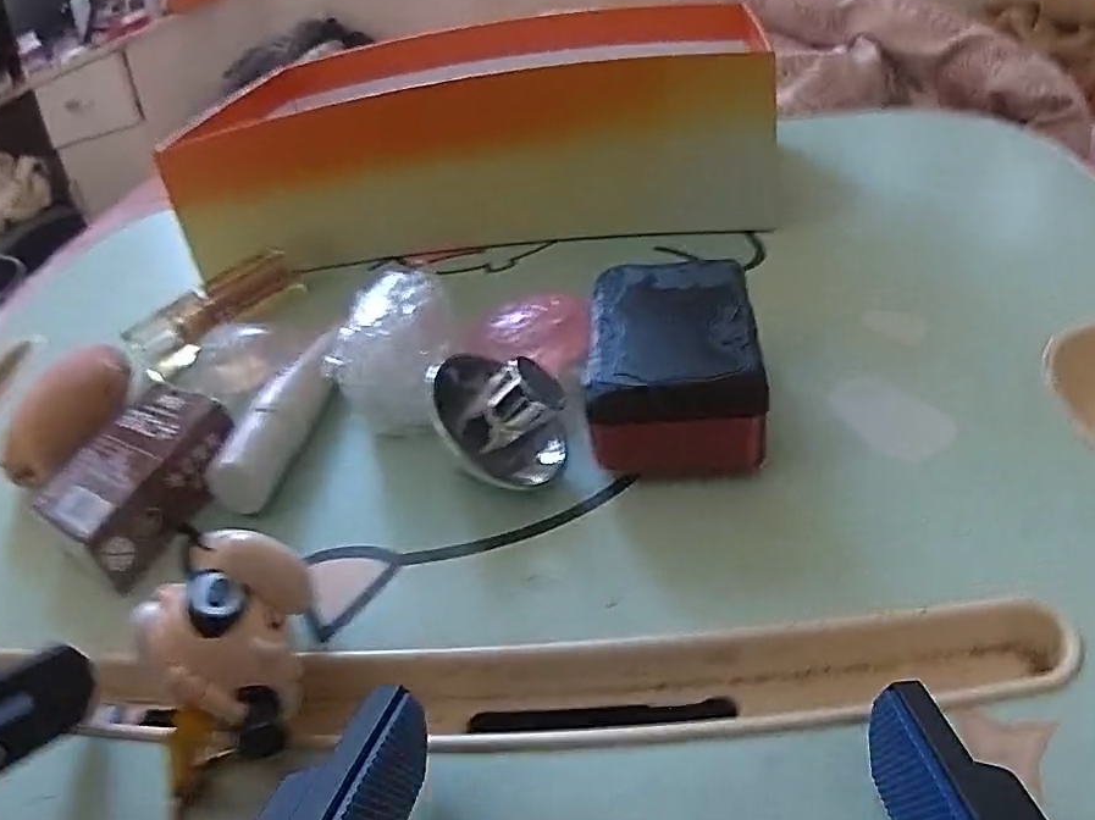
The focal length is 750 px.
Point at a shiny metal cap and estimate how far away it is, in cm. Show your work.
Position in the image: (501, 421)
Edge pixels: (435, 422), (565, 422)
Size in pixels = 565 − 435 = 130 px
Real size ≈ 3.0 cm
Depth = focal length × real size / size in pixels = 750 × 3.0 / 130 = 17.3 cm
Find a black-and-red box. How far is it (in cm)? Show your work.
Position in the image: (676, 365)
Edge pixels: (585, 372), (765, 367)
Size in pixels = √((765 − 585)² + (372 − 367)²) = 180 px
Real size ≈ 3.8 cm
Depth = focal length × real size / size in pixels = 750 × 3.8 / 180 = 15.8 cm
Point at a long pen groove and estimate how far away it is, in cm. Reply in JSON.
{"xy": [769, 659], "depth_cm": 14.2}
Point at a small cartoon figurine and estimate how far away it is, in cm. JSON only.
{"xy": [233, 622], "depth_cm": 11.6}
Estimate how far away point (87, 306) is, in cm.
29.0
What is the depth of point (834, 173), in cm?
29.7
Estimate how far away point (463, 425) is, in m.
0.160
